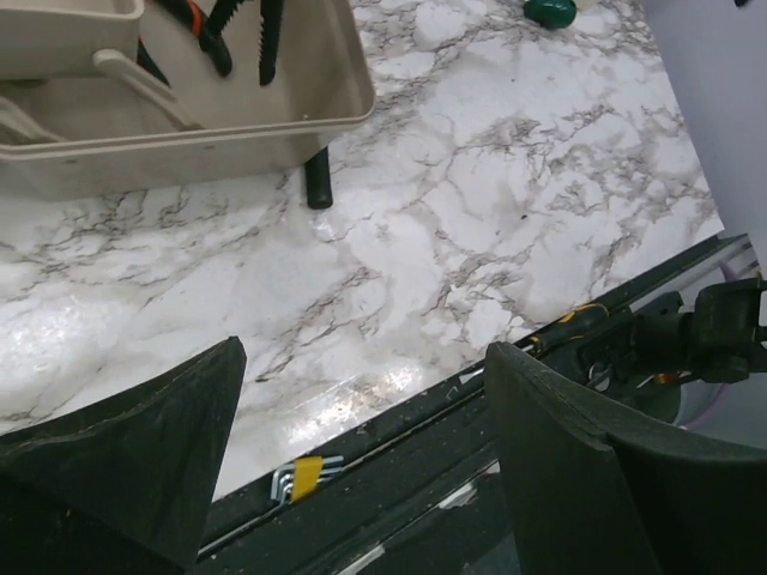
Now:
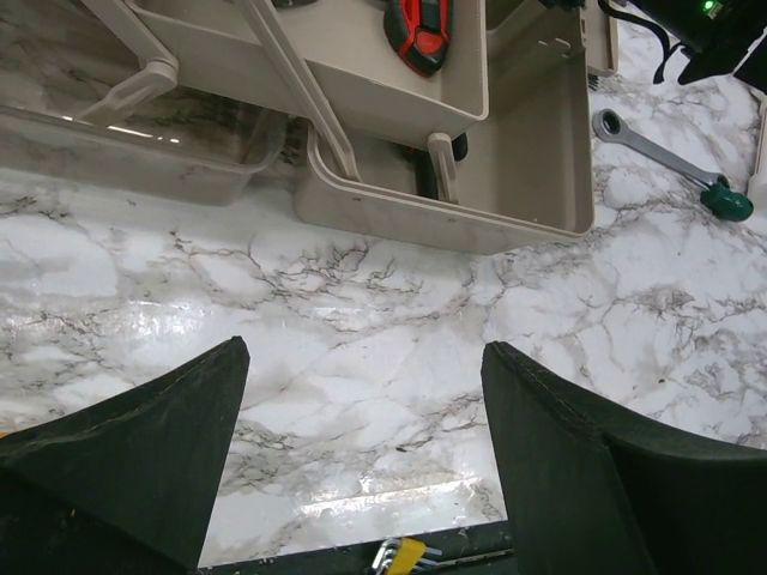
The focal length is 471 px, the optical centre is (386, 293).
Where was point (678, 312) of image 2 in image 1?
[526, 141]
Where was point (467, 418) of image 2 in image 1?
[326, 324]
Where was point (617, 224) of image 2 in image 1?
[438, 67]
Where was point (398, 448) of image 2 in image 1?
[258, 380]
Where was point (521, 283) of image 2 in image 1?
[345, 164]
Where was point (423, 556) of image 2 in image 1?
[324, 468]
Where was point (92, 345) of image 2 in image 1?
out of view
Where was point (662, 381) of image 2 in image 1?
[524, 217]
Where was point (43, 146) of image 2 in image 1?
out of view
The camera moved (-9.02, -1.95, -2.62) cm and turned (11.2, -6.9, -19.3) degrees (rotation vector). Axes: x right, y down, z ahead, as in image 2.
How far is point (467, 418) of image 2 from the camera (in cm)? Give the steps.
Match in image 1: (326, 324)
Lens distortion: small
With the camera's turn undone = (326, 324) rotated by (-11.2, 6.9, 19.3) degrees = (359, 404)
Disparity in x = 359 - 467 = -108 px
Pixels from centre = 359 - 386 = -27 px
Depth = (focal length * move right - pixels from centre * move ahead) / disparity = (471 * (-9.02) - (-27) * (-2.62)) / (-108) = (-4248.42 - 70.74) / (-108) = -4319.16 / (-108) = 40.0 cm
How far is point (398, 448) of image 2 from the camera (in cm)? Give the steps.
Match in image 1: (258, 380)
Lens distortion: small
With the camera's turn undone = (258, 380) rotated by (-11.2, 6.9, 19.3) degrees = (275, 434)
Disparity in x = 275 - 398 = -123 px
Pixels from centre = 275 - 386 = -111 px
Depth = (focal length * move right - pixels from centre * move ahead) / disparity = (471 * (-9.02) - (-111) * (-2.62)) / (-123) = (-4248.42 - 290.82) / (-123) = -4539.24 / (-123) = 36.9 cm
